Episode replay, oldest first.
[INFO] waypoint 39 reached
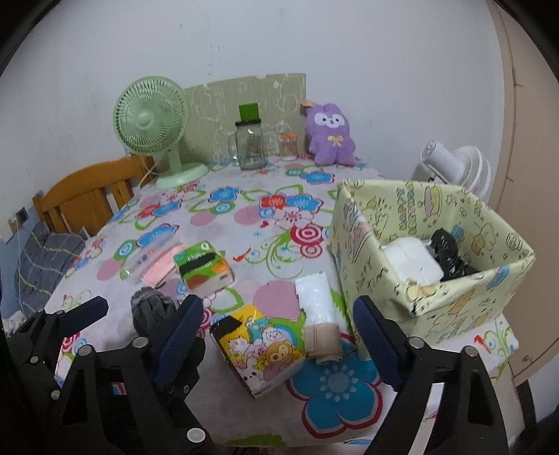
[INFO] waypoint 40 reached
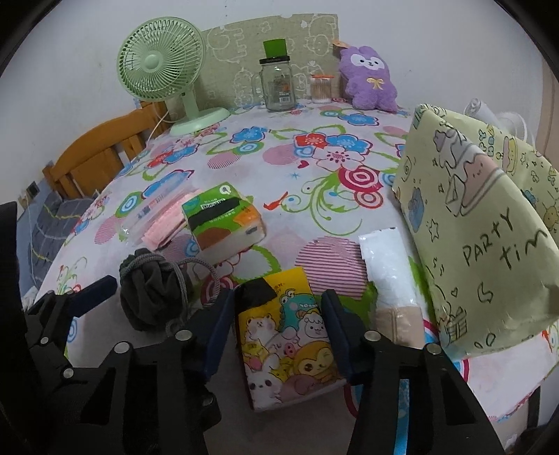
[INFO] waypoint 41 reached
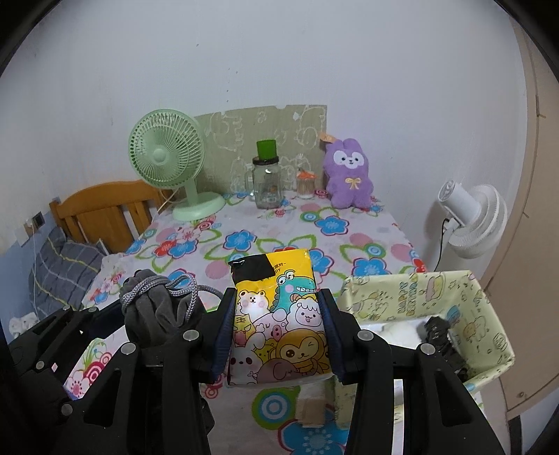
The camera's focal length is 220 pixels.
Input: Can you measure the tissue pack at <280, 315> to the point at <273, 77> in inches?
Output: 26.3
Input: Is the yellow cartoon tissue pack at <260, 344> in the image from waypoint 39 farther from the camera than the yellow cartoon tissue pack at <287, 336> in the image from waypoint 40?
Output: yes
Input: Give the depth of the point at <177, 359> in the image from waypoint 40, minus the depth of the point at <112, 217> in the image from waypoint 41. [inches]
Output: -28.0
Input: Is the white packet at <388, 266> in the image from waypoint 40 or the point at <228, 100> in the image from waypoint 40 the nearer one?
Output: white packet at <388, 266> in the image from waypoint 40
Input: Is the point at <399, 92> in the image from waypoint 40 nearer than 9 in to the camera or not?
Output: no
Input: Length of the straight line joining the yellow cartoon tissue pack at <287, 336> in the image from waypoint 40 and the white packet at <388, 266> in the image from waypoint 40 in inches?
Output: 3.1
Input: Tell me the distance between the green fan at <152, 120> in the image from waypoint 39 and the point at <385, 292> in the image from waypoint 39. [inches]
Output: 22.1
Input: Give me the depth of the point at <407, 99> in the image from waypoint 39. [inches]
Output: 22.0
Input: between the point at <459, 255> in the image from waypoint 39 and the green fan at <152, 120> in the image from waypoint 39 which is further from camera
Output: green fan at <152, 120> in the image from waypoint 39
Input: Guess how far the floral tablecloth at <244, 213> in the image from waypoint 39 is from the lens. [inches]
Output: 15.0
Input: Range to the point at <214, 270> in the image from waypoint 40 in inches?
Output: 6.5
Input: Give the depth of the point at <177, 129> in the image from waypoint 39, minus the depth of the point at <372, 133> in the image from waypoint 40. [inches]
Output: 5.5
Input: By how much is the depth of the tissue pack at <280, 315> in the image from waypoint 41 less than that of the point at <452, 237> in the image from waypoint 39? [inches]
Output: 3.9
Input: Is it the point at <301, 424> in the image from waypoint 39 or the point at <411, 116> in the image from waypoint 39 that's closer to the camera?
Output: point at <301, 424> in the image from waypoint 39
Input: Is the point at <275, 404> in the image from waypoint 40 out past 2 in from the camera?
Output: yes
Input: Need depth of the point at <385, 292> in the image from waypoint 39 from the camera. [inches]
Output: 4.3
